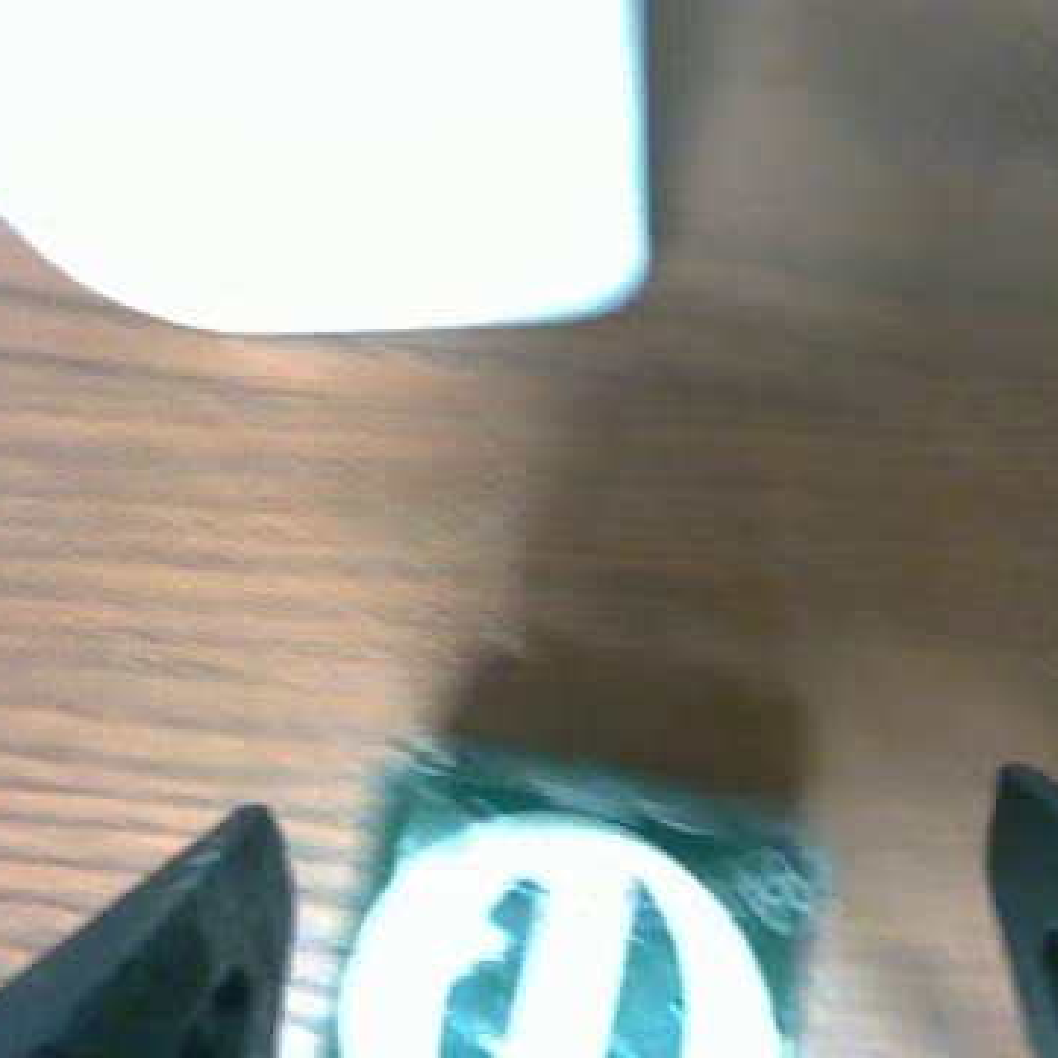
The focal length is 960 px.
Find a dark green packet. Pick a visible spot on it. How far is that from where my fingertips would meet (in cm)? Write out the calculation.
Where the fingertips would meet: pixel (609, 875), depth ≈ 9.5 cm
Dark green packet: pixel (674, 906), depth ≈ 13.1 cm
Forward = object depth - fingertip depth = 13.1 - 9.5 = 3.6 cm
Right of the fingertips ≈ 0.9 cm
Down from the fingertips ≈ 1.8 cm
Straight-line distance = sqrt(forward^2 + right^2 + down^2) = sqrt(3.6^2 + 0.9^2 + 1.8^2) = 4.1 cm
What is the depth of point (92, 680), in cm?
16.2
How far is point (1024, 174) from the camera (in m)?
0.167
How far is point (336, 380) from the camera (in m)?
0.168
